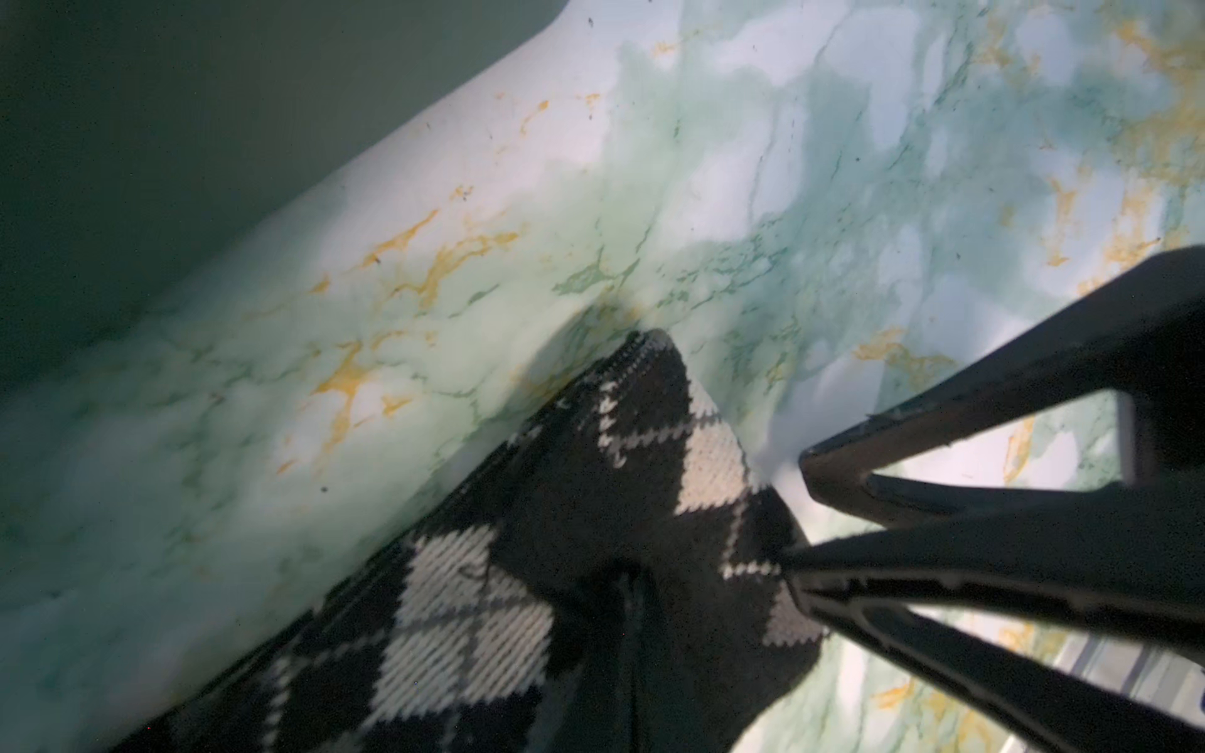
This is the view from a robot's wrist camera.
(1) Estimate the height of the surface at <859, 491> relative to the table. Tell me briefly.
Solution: It's 0.021 m up.
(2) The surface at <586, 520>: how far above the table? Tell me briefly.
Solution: Its height is 0.022 m.
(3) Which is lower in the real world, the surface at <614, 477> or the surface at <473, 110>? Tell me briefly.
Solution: The surface at <473, 110> is lower.
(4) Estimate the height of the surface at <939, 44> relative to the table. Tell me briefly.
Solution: It's 0.000 m up.
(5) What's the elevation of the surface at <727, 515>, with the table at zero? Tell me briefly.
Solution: It's 0.020 m up.
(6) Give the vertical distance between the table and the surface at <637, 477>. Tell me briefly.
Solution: It's 0.023 m up.
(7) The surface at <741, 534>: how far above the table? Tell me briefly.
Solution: It's 0.019 m up.
